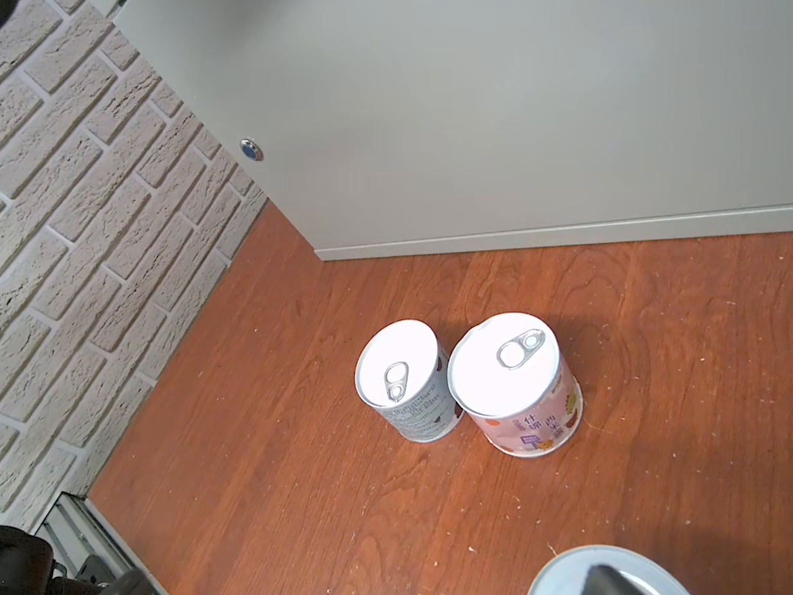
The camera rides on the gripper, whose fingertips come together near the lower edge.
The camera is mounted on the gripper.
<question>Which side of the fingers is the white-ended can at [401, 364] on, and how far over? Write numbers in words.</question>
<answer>Right: thirty-two millimetres.</answer>
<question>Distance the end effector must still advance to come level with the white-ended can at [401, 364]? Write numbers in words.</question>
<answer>Two hundred thirty-seven millimetres.</answer>
